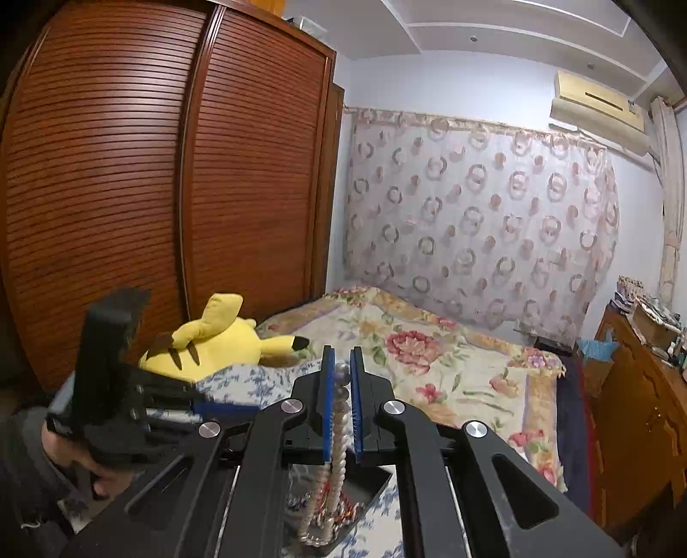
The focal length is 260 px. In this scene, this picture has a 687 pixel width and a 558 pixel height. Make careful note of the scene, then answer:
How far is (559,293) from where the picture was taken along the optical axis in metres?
1.469

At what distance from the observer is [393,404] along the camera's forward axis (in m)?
0.080

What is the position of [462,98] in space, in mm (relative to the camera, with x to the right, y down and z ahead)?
(940, -1493, 1514)

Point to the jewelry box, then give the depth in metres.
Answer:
(378,481), 0.266 metres

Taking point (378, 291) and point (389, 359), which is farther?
point (378, 291)

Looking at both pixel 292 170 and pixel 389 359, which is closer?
pixel 389 359

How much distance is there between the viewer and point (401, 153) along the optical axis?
6.247 ft

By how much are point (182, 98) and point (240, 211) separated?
0.521 meters

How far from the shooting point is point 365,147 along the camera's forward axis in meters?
2.042

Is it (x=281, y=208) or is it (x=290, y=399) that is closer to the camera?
(x=290, y=399)

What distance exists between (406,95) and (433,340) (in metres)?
1.954

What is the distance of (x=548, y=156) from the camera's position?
1.280m

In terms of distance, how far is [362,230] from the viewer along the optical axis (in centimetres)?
228.1

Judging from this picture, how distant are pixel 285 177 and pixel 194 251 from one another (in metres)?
0.534

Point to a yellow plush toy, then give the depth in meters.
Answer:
(215, 344), 0.690 meters

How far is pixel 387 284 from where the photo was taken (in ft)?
7.489

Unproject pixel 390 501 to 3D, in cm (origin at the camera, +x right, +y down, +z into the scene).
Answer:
(6.5, 28.2, 26.5)

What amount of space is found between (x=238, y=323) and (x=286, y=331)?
31.5 centimetres

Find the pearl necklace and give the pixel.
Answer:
[339,429]

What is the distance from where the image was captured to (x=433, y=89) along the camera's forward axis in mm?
1607
